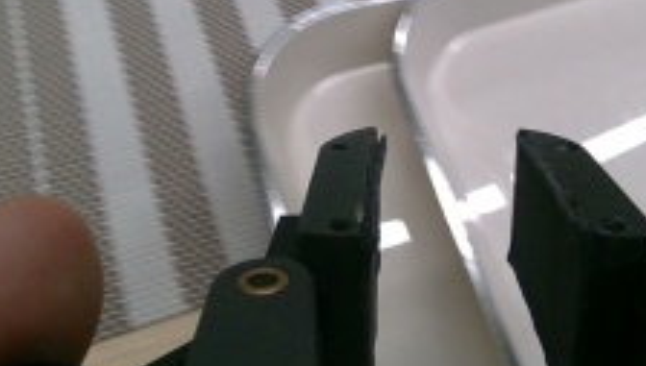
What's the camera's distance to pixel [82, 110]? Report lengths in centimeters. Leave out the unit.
16.6
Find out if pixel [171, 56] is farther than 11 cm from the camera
Yep
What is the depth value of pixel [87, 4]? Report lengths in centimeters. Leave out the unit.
18.4
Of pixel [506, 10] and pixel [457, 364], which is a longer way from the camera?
pixel [506, 10]
